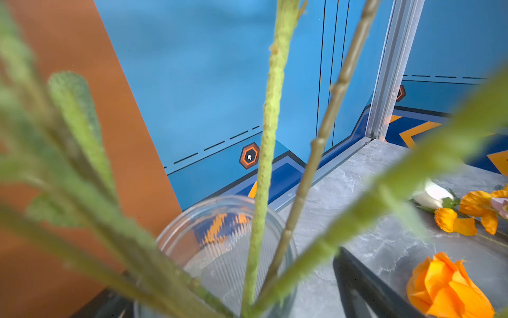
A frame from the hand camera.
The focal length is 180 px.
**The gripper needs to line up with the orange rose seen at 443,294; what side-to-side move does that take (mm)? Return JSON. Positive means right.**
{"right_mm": 197}

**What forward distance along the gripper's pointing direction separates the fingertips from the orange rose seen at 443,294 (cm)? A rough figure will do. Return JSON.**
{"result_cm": 4}

